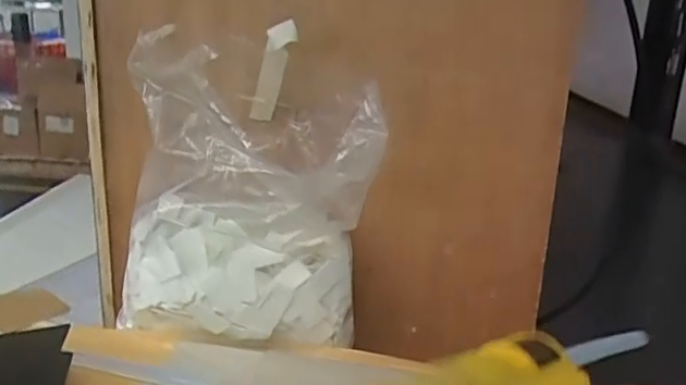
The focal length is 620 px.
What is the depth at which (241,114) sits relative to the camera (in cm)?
53.3

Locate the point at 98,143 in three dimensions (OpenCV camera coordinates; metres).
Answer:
(-0.219, -0.044, 0.555)

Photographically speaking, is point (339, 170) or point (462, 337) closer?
point (339, 170)

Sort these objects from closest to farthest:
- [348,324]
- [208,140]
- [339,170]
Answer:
1. [208,140]
2. [339,170]
3. [348,324]

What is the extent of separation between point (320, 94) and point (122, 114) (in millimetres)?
177

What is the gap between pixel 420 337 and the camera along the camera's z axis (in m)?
0.583

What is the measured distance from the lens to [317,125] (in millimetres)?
530

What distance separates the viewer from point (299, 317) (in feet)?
1.606

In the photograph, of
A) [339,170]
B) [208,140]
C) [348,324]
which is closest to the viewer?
[208,140]

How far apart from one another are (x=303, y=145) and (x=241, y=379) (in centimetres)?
20.2

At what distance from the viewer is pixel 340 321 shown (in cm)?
51.4

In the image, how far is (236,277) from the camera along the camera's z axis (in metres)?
0.468

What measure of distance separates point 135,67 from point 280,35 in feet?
0.378

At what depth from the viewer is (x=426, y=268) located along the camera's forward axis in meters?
0.562

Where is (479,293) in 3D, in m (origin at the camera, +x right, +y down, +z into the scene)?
(0.125, 0.092, 0.567)

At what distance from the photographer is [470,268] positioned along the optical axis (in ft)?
1.832

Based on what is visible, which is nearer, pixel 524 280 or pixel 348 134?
pixel 348 134

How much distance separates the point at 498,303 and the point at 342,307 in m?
0.153

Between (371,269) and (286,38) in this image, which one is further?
(371,269)

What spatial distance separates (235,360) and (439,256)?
200 millimetres

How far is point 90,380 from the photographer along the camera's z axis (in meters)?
0.447

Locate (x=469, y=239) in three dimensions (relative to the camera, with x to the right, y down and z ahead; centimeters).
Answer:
(11.1, 4.1, 54.2)

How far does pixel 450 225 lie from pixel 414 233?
3.2 centimetres
